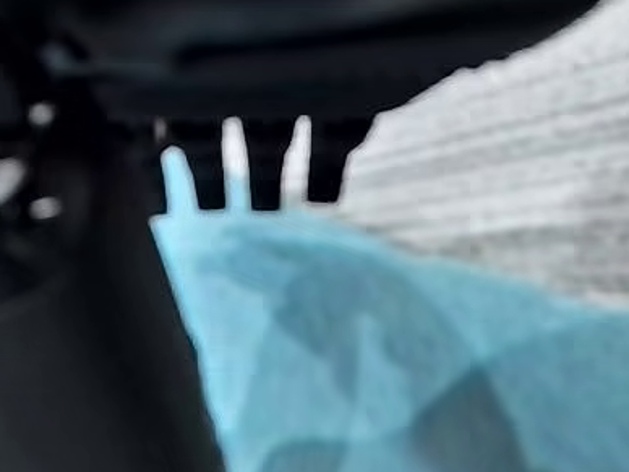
Please report the distance between the lens and the point at [117, 265]. I need it in mm. Roughly is fine. Answer: Somewhere near 72 millimetres.
What is the depth value of the point at [177, 401] (mm)? Roughly is fine. Answer: 86 millimetres or so.
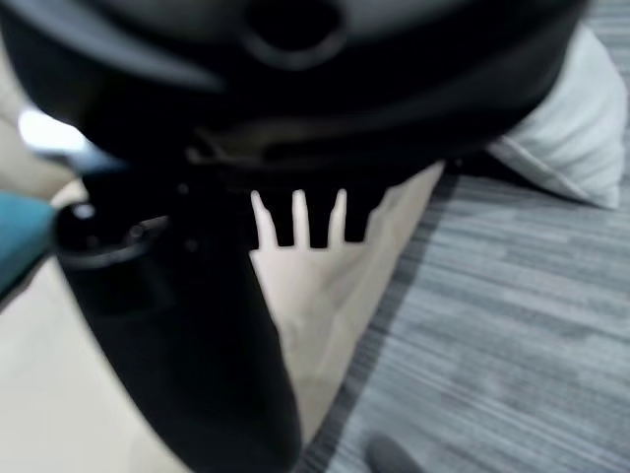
Please report the distance between the lens and the point at [252, 327]. I need it in mm. Roughly is fine. Answer: Somewhere near 86 millimetres.
What is the depth value of the point at [501, 298] (mm)? Roughly is fine. Answer: 574 millimetres or so.
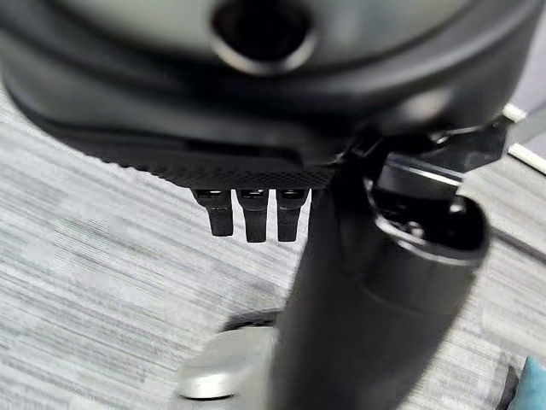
Please report the distance between the lens and the point at [52, 164]. I need it in mm. Roughly is fine. Answer: Somewhere near 600 millimetres.
What is the depth value of the point at [103, 124] (mm)? Roughly is fine. Answer: 54 millimetres or so.
